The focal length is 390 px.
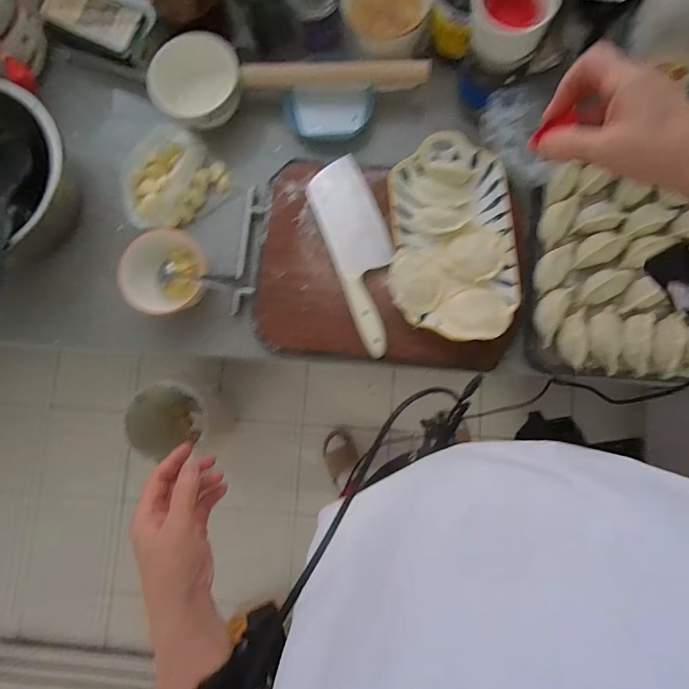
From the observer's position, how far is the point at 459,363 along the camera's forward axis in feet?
1.83

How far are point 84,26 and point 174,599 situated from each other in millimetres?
816

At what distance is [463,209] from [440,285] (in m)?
0.12

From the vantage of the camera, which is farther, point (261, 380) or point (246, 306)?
point (261, 380)

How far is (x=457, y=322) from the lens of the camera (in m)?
0.52

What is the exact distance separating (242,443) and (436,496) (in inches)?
40.59

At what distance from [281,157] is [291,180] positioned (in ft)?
0.27

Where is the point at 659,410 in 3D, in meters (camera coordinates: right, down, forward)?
(0.877, 0.184, 1.015)

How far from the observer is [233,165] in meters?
0.67

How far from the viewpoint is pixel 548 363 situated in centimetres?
53.0

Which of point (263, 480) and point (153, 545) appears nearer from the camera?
point (153, 545)

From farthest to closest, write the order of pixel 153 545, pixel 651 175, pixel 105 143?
pixel 105 143
pixel 153 545
pixel 651 175

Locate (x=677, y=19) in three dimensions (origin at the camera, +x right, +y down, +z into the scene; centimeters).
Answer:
(34.7, -33.7, 39.6)

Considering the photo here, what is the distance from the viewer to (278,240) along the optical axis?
600 mm

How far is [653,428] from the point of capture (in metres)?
1.03

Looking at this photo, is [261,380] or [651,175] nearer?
[651,175]

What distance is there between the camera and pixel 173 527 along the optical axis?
33.7cm

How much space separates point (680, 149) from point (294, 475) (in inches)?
49.11

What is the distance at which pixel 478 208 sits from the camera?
0.56 m

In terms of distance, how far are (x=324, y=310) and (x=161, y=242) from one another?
251 millimetres

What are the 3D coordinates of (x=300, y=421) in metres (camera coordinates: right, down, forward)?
(-0.146, 0.267, 1.342)

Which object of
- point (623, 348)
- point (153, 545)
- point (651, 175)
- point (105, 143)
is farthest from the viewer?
point (105, 143)

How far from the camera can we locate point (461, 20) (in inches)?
21.35
